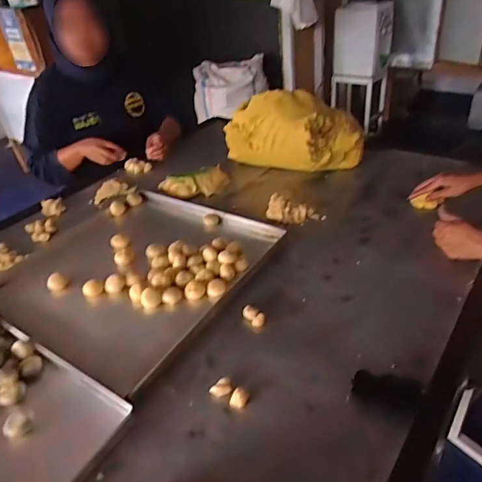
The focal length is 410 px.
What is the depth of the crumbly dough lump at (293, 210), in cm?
106.3
